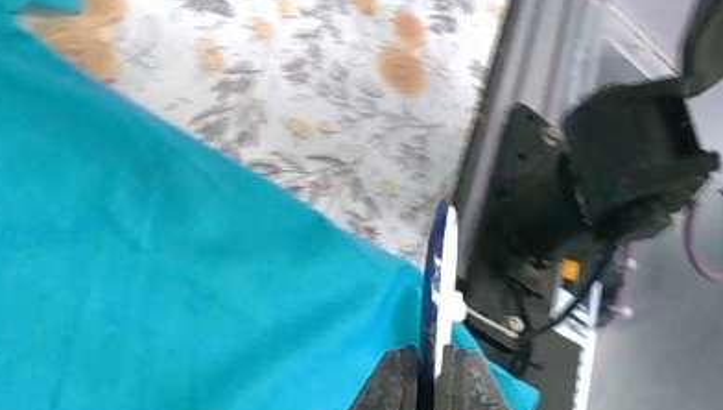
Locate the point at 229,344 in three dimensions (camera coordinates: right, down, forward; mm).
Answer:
(-65, 70, 404)

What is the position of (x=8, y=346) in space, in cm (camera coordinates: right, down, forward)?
(-15.0, 6.1, 35.3)

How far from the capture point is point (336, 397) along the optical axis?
42.4cm

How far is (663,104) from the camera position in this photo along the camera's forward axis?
1.462ft

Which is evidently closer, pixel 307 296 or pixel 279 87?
pixel 307 296

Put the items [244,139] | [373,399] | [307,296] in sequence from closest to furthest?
[373,399]
[307,296]
[244,139]

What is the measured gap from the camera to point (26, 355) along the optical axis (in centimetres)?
35.5

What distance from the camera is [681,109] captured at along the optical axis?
44.5 cm

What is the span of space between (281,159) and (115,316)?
0.458 feet

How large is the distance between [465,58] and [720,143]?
0.23 metres

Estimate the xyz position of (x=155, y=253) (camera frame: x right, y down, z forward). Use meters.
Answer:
(-0.100, 0.025, 0.404)

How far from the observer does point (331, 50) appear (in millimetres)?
531

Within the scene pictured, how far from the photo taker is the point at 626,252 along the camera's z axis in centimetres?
60.7

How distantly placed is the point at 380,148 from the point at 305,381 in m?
0.17

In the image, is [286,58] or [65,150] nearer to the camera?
[65,150]

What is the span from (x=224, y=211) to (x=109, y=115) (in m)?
0.07

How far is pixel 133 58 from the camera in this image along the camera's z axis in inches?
17.69

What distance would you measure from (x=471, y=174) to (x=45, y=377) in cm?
30.7

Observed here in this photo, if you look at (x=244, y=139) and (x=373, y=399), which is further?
(x=244, y=139)

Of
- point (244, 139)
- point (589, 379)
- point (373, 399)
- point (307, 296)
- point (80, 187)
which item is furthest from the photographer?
point (589, 379)

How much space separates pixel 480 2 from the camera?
643 millimetres

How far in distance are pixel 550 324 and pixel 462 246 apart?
8.0 centimetres

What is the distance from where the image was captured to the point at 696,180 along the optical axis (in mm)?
429
